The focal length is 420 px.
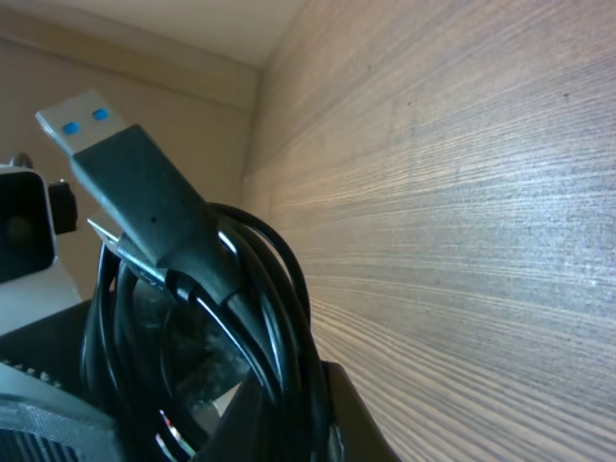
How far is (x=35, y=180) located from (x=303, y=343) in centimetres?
13.5

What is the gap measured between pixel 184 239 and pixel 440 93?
0.32 m

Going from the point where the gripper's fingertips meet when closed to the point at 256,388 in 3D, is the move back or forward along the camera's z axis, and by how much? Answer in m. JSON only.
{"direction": "back", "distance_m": 0.017}

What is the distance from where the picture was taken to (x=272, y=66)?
89.8cm

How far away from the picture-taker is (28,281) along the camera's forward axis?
16.5cm

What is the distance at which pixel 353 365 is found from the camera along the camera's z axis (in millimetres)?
412

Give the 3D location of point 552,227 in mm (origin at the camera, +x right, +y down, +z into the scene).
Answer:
(141, -2, 240)

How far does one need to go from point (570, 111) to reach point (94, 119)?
25.1 centimetres

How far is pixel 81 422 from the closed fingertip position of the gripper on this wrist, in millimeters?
56

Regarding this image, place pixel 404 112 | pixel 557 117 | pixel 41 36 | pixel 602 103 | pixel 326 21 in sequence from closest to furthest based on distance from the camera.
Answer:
pixel 602 103 → pixel 557 117 → pixel 404 112 → pixel 326 21 → pixel 41 36

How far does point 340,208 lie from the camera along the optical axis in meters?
0.49

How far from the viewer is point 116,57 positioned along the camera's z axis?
2.984 ft

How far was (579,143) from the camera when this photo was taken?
9.17 inches

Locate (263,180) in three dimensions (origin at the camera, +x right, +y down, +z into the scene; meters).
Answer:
(-0.088, -0.100, 0.821)

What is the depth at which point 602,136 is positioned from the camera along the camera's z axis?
22.2 cm

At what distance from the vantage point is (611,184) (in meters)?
0.21

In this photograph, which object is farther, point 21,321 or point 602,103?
point 602,103

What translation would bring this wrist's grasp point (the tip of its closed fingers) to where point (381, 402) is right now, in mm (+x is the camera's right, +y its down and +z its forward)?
(65, 114, 266)

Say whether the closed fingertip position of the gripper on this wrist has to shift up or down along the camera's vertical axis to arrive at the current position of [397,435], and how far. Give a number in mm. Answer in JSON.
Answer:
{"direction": "down", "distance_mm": 131}

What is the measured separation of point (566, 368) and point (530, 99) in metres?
0.16

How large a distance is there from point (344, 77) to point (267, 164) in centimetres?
30.6

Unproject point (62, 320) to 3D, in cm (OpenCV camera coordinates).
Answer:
(-9.2, 3.3, 15.3)

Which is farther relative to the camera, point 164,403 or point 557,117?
point 557,117

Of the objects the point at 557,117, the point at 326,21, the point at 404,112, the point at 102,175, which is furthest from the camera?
the point at 326,21

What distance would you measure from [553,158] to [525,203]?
30 mm

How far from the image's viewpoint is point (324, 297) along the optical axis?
495mm
